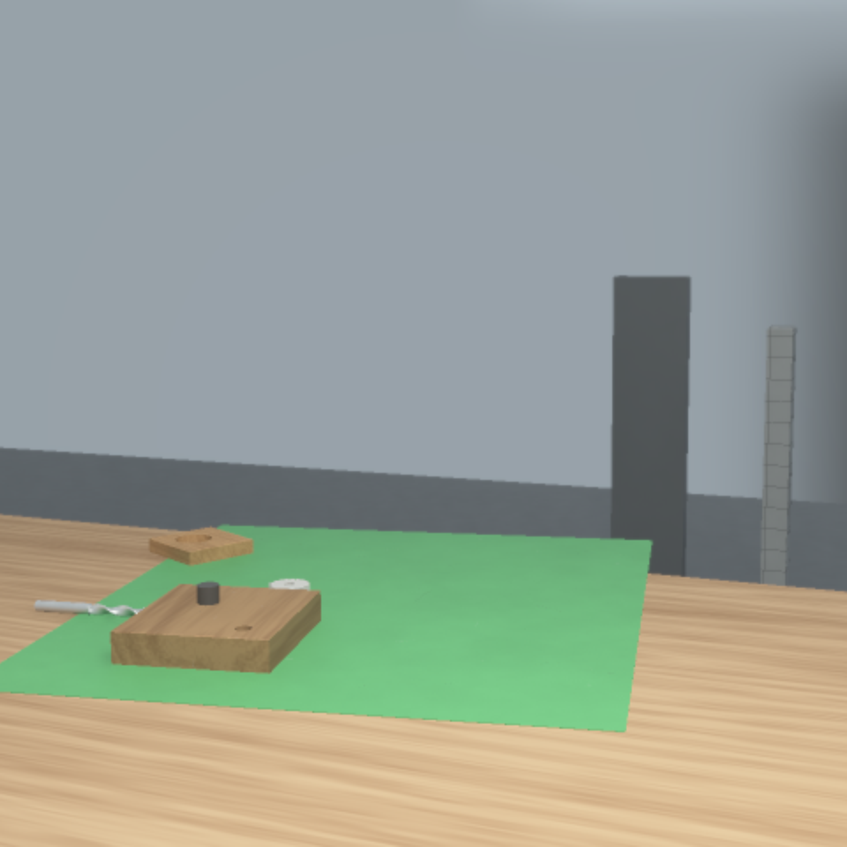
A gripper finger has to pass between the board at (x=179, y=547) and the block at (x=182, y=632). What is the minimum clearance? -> roughly 13 centimetres
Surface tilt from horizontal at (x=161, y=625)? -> roughly 1 degree
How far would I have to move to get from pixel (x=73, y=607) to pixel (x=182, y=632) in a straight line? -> roughly 14 centimetres
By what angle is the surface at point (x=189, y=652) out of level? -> roughly 90 degrees
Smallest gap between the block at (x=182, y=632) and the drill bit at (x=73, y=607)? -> roughly 1 centimetre
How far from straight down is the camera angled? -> roughly 82 degrees
